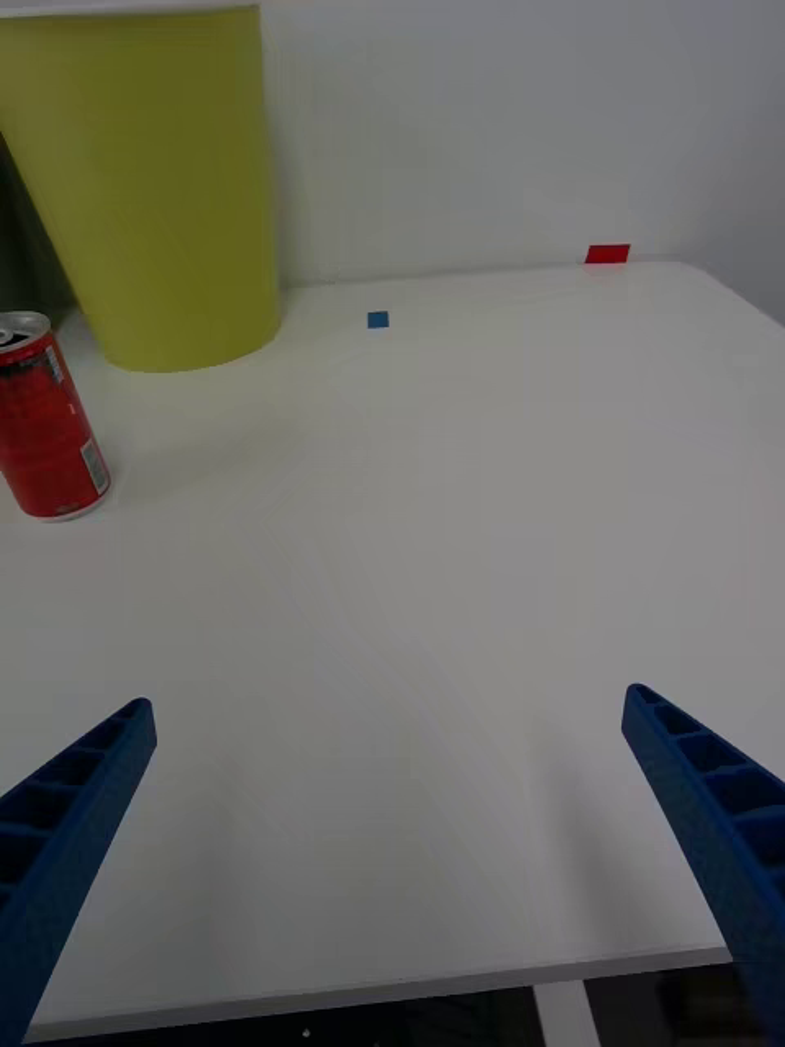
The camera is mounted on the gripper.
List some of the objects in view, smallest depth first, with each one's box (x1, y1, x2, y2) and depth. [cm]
1. red soda can: [0, 311, 110, 520]; 34.0 cm
2. yellow bin: [0, 7, 280, 371]; 40.3 cm
3. blue tape square: [368, 311, 389, 329]; 58.1 cm
4. red tape piece: [585, 244, 631, 265]; 66.9 cm

